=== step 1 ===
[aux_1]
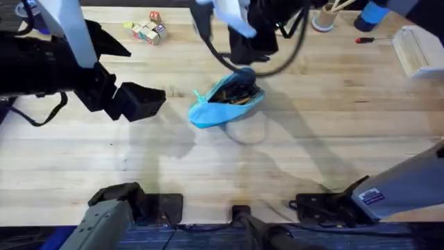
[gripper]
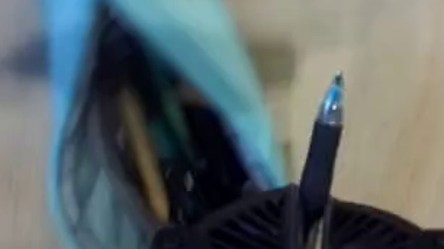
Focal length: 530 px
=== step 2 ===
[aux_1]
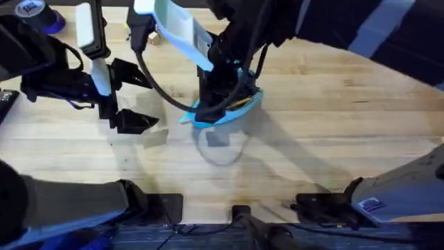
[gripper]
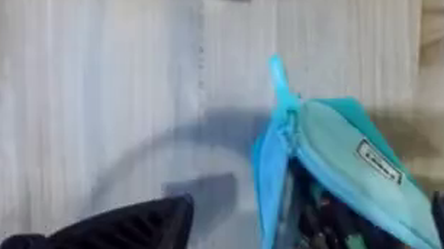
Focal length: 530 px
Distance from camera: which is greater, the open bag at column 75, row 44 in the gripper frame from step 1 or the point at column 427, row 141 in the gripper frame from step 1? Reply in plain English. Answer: That would be the point at column 427, row 141 in the gripper frame from step 1.
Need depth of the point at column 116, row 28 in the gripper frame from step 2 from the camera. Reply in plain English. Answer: It's 0.353 m away.
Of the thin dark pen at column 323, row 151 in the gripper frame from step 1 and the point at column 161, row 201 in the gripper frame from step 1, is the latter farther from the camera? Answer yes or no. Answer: yes
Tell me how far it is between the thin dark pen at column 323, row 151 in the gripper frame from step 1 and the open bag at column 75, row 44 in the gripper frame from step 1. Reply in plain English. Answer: It's about 0.144 m.
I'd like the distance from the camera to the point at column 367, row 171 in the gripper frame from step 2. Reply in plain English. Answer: Roughly 0.272 m.
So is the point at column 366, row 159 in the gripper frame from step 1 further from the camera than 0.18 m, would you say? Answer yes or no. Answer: yes
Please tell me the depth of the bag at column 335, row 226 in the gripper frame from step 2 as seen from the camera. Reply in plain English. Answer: 0.295 m.
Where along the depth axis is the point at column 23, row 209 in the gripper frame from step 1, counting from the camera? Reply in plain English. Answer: The camera is 0.344 m from the point at column 23, row 209 in the gripper frame from step 1.
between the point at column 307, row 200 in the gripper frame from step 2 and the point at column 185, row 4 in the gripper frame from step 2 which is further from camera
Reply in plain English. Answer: The point at column 185, row 4 in the gripper frame from step 2 is further away.
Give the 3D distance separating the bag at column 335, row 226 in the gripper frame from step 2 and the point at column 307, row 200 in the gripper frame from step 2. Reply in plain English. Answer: Just about 0.023 m.
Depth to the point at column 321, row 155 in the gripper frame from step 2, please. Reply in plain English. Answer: Roughly 0.259 m.
